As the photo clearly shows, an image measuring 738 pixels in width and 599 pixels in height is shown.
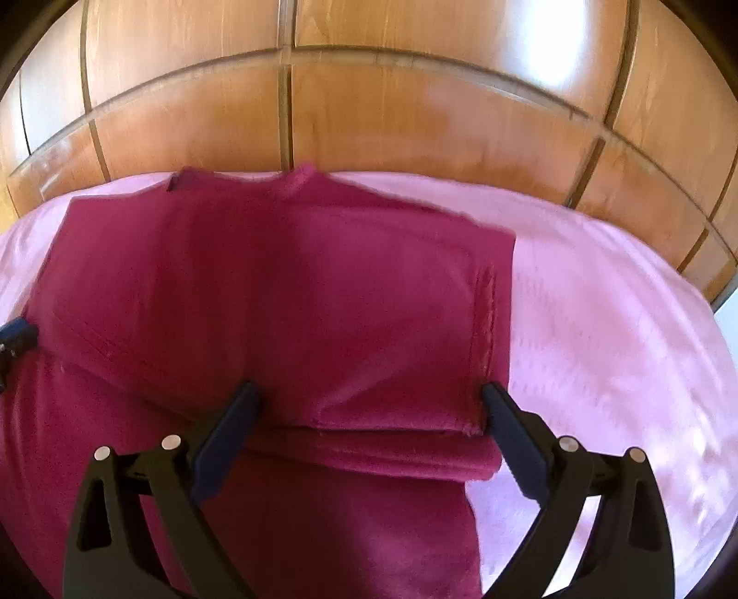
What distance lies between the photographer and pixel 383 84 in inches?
9.23

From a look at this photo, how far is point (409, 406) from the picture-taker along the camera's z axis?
4.07 inches

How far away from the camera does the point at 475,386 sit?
110 millimetres

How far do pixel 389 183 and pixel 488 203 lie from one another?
0.344 ft

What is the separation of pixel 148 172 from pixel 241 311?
1.407ft

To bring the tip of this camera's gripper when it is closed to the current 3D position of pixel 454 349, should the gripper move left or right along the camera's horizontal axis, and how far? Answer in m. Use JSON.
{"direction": "right", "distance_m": 0.036}

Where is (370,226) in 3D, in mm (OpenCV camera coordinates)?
(0, -45, 151)

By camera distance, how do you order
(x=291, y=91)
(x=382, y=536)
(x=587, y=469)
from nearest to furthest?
(x=587, y=469) < (x=382, y=536) < (x=291, y=91)

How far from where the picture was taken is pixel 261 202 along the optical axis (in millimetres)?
159

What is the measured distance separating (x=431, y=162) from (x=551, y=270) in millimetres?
188

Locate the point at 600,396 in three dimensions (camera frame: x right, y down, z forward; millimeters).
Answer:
(152, 58, 135)

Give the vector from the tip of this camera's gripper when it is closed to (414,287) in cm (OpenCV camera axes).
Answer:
(2.0, -4.7, 0.5)

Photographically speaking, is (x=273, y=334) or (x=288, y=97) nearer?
(x=273, y=334)

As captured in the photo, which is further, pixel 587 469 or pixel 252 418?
pixel 252 418

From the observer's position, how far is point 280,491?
0.10 metres

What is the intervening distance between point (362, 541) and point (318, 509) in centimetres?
2.2

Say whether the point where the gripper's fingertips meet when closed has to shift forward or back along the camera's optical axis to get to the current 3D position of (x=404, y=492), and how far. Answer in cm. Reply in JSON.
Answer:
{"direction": "back", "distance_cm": 3.3}

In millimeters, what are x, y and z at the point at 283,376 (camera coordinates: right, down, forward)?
(-34, 27, 108)

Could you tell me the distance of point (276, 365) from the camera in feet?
0.36

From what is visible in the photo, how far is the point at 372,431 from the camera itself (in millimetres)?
102

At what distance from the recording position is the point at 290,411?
10.0cm

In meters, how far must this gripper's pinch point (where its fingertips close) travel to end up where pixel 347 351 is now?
0.03

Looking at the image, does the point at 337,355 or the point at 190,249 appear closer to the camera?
the point at 337,355

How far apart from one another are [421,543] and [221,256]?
16.4cm

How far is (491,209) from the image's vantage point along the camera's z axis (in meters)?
0.25

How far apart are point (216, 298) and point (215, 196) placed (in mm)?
88

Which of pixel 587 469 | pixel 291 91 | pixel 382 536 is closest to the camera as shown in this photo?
pixel 587 469
